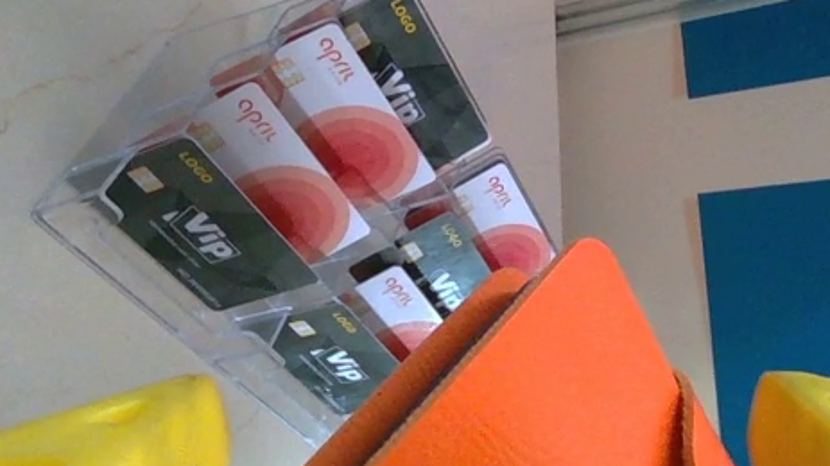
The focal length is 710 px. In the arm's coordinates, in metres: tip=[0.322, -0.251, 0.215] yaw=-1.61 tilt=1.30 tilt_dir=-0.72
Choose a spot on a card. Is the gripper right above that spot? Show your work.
Card: pixel (185, 212)
Where the gripper would land: (476, 410)
Offset right in the picture ≈ 0.090 m, ignoring height (the point only appears left of the landing spot because of the viewpoint)
Offset up in the picture ≈ 0.076 m
Picture right, in the arm's axes = (cos(yaw), sin(yaw)) = (cos(-1.61), sin(-1.61)) = (-0.039, -0.999)
Picture up, in the arm's axes = (-sin(yaw), cos(yaw)) = (0.999, -0.039)
Move = offset right × picture right + offset up × picture up = 0.090 × (-0.039, -0.999) + 0.076 × (0.999, -0.039) = (0.072, -0.093) m
Goal = tip + move = (0.322, -0.251) + (0.072, -0.093) = (0.394, -0.344) m
Distance to move = √(0.072² + (-0.093)²) = 0.118 m
Lined up (within 0.02 m)? 0.118 ≥ 0.02, so no
